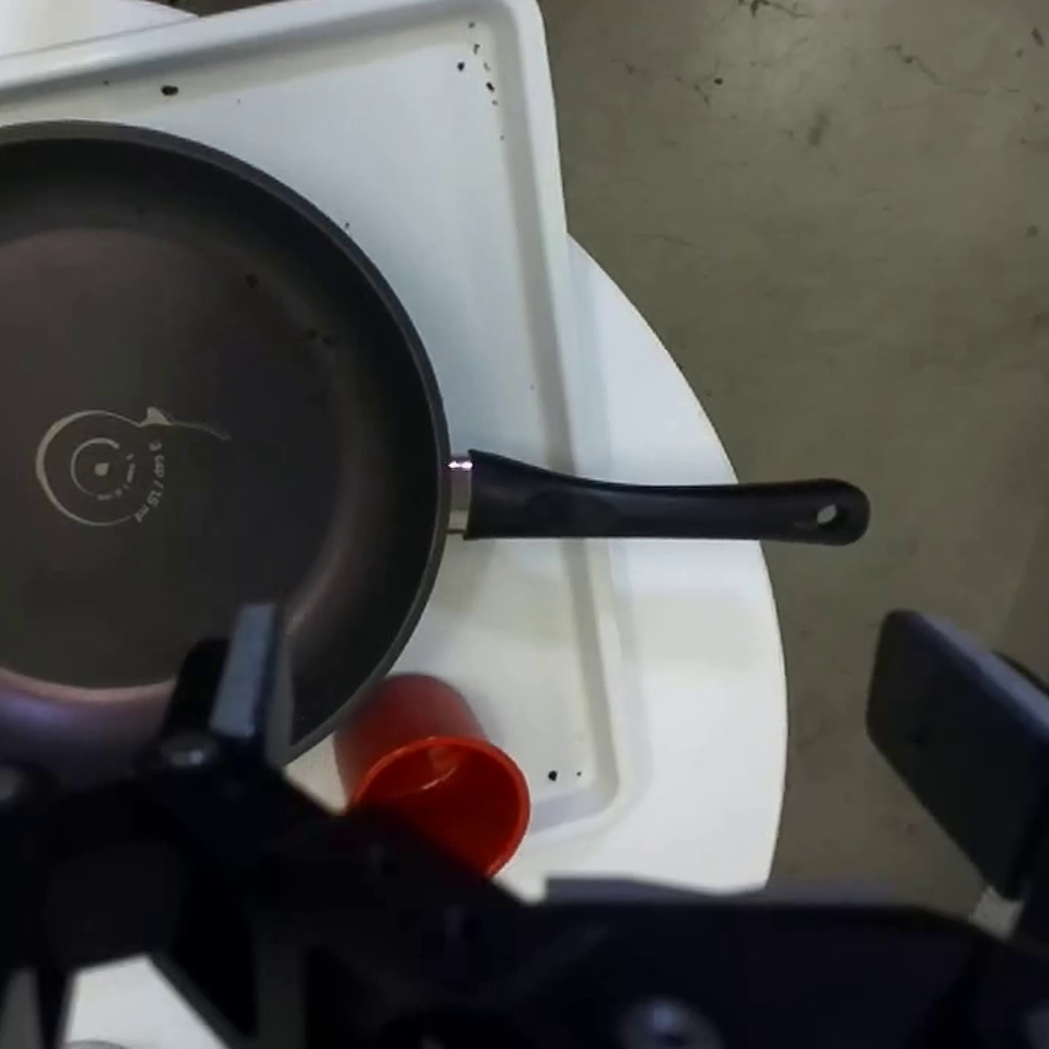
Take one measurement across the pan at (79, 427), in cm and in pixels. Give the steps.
Physical size ≈ 25.7 cm
Opposite edges: (245, 166), (319, 739)
Apparent size = √((319 − 245)² + (739 − 166)²) = 578 px
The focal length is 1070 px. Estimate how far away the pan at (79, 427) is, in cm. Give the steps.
Distance from the camera = focal length × physical size / apparent size = 1070 × 25.7 / 578 = 47.6 cm
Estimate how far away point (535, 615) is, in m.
0.577
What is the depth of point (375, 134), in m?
0.484
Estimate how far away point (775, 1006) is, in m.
0.085
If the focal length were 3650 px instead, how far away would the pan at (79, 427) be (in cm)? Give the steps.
Distance from the camera = focal length × physical size / apparent size = 3650 × 25.7 / 578 = 162.3 cm
